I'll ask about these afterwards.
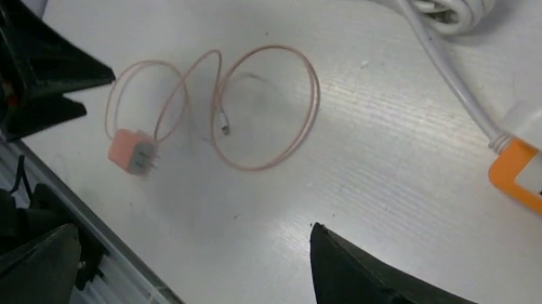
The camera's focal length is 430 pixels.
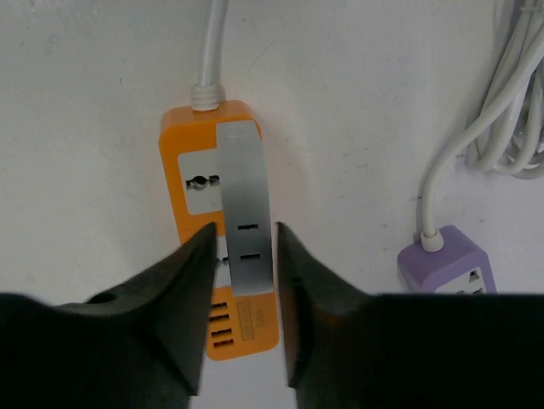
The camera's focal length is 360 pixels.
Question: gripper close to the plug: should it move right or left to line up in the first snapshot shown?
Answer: Left.

